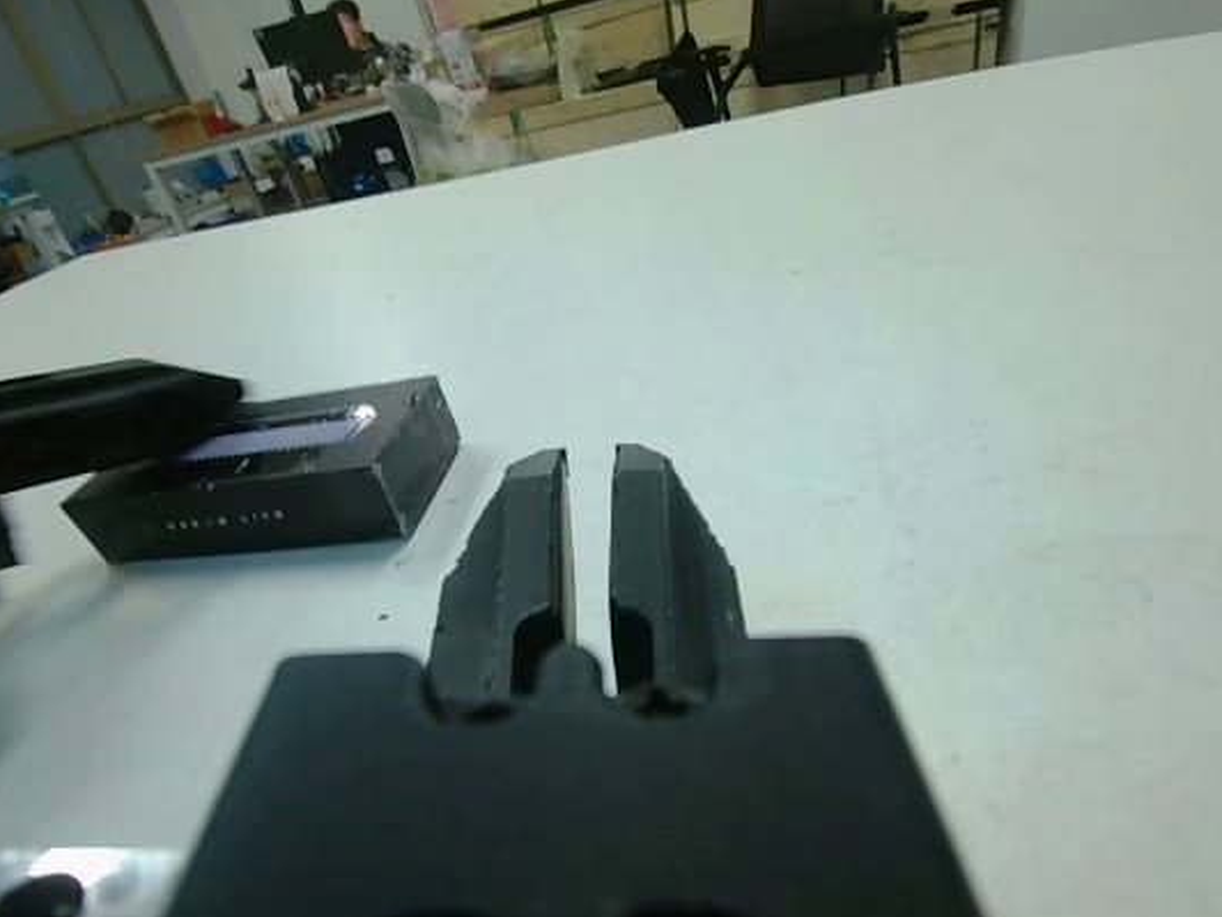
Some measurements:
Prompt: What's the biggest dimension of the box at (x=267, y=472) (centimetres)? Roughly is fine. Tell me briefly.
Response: At full length, the box at (x=267, y=472) measures close to 13 cm.

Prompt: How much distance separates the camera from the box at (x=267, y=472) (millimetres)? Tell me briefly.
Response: The distance from the camera to the box at (x=267, y=472) is 212 mm.

